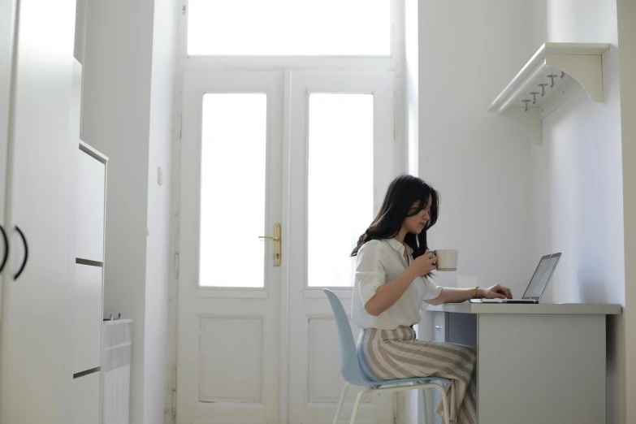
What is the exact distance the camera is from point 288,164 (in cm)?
383

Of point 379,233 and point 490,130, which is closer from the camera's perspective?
point 379,233

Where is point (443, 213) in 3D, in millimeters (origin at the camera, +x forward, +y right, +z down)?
(3297, 588, 6)

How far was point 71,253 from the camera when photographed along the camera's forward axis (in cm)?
196

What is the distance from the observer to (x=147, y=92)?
343cm

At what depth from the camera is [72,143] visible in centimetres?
191

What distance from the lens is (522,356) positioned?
86.0 inches

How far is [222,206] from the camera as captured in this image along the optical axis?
3.86m

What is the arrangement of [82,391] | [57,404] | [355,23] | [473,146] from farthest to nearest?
1. [355,23]
2. [473,146]
3. [82,391]
4. [57,404]

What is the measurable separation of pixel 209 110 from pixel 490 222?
1.67m

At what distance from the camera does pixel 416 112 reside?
346cm

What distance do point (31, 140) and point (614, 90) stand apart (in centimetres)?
174

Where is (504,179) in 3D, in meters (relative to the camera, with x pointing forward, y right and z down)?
(3.30, 0.88, -0.15)

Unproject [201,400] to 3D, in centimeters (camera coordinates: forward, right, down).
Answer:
(373, -62, 100)

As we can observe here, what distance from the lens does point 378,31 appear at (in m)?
3.97

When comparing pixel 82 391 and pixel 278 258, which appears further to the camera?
pixel 278 258

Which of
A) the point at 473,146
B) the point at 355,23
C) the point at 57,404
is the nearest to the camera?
the point at 57,404

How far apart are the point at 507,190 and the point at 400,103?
872 millimetres

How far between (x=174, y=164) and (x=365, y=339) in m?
1.87

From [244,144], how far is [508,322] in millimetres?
2098

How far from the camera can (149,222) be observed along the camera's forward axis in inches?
134

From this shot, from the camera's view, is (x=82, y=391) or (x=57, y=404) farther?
(x=82, y=391)

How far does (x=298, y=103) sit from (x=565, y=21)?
1.55m
